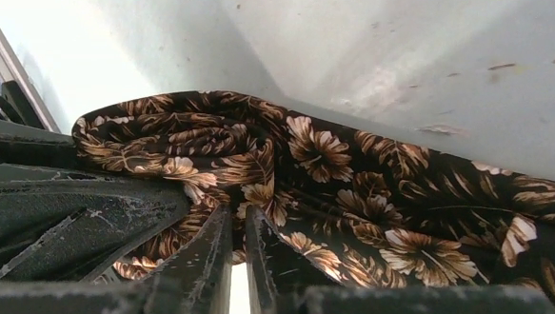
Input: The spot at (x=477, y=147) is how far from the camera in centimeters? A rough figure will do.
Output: 10cm
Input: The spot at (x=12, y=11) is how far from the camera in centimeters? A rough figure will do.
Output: 27cm
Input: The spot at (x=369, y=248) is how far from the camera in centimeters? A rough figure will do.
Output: 12cm
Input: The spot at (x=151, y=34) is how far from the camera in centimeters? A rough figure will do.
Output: 17cm
